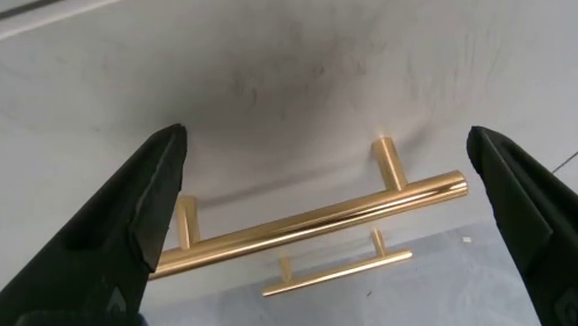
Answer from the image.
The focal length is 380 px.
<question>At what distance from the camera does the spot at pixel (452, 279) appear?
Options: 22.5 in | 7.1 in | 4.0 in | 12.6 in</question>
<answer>22.5 in</answer>
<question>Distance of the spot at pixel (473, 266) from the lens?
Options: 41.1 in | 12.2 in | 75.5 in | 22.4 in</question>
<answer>22.4 in</answer>
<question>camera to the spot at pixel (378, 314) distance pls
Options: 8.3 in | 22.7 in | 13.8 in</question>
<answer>22.7 in</answer>
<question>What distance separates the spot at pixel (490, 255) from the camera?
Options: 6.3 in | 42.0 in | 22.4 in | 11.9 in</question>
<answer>22.4 in</answer>
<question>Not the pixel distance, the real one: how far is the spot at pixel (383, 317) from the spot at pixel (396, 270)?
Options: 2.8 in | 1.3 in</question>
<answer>2.8 in</answer>
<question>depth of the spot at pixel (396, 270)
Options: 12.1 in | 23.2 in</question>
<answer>23.2 in</answer>
